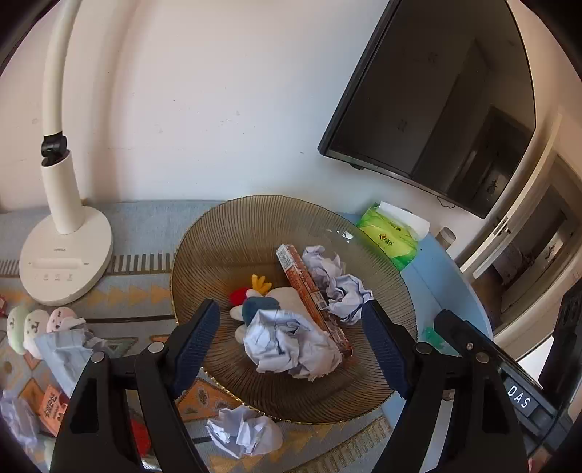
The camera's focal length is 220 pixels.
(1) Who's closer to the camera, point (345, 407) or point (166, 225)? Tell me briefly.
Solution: The nearer to the camera, of point (345, 407) and point (166, 225), is point (345, 407).
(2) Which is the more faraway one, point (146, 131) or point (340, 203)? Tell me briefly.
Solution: Comparing point (340, 203) and point (146, 131), the more distant object is point (340, 203).
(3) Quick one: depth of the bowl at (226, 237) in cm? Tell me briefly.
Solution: The z-distance from the camera to the bowl at (226, 237) is 25.9 cm.
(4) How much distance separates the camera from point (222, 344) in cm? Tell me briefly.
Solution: The z-distance from the camera to point (222, 344) is 18.8 cm.
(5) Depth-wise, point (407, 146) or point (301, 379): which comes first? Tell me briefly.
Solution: In the comparison between point (407, 146) and point (301, 379), the closer to the camera is point (301, 379).
